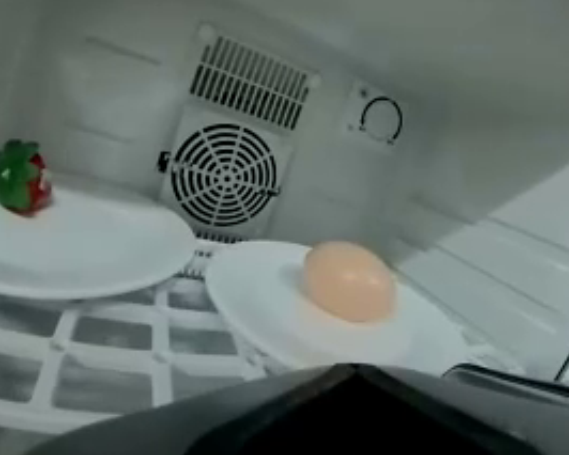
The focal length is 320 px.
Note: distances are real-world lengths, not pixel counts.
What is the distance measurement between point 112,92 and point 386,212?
0.837 feet

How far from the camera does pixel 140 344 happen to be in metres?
0.12

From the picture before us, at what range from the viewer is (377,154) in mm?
287

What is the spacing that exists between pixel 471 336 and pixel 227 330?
6.95 inches

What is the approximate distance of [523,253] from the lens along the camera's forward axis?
18.3 cm

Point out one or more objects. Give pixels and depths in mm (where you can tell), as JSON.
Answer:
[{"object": "fan", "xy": [225, 176], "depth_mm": 240}, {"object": "egg", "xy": [347, 280], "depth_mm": 167}, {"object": "plate", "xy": [262, 304]}]

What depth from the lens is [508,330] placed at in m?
0.18

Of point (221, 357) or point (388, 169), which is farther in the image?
point (388, 169)

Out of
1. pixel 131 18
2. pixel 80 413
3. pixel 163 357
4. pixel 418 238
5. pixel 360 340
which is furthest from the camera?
pixel 418 238

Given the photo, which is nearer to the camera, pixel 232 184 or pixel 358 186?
pixel 232 184

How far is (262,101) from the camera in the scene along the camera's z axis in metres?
0.24

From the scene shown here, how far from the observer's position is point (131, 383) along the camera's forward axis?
0.325 feet

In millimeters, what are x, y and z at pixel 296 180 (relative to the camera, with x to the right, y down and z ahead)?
(9, -40, 273)

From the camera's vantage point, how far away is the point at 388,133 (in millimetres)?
282

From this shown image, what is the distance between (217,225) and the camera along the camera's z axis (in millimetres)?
254

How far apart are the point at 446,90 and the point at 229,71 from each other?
0.17 metres

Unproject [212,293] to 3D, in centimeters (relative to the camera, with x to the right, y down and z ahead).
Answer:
(-3.5, 3.2, 15.6)

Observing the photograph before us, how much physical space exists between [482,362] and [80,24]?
13.62 inches
